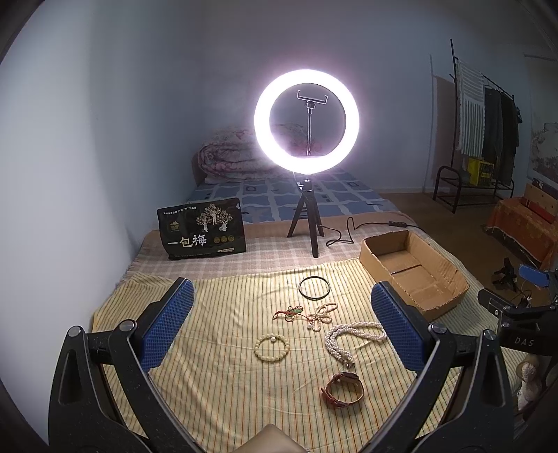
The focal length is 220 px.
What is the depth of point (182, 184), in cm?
101.5
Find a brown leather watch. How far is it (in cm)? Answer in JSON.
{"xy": [342, 389], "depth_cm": 23.7}
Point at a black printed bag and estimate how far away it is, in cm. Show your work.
Location: (201, 234)
Endpoints: (198, 202), (205, 257)
Span in pixels = sqrt((205 - 198)^2 + (257 - 202)^2) = 55 px
Physical span ≈ 14.8 cm
Distance = focal length * physical span / span in pixels = 220 * 14.8 / 55 = 59.2 cm
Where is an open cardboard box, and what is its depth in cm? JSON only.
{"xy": [415, 275], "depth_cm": 43.5}
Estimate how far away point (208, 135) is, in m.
1.447
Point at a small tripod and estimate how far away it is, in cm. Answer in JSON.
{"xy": [307, 209], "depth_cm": 55.8}
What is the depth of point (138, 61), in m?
0.469
